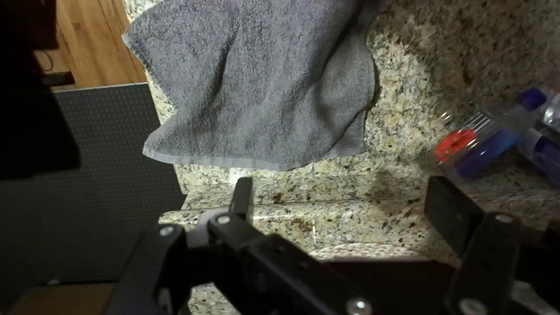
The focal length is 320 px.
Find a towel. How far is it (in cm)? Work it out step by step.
Pixel: (263, 96)
Endpoints: (159, 85), (375, 85)
Span in the image = 375 − 159 = 216 px
Real span ≈ 35.1 cm
Distance = focal length × real span ÷ span in the image = 320 × 35.1 ÷ 216 = 52.0 cm
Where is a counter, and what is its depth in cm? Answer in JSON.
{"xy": [402, 100], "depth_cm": 53.1}
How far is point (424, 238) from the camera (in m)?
0.522
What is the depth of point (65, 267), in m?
2.020
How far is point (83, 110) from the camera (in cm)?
152.3
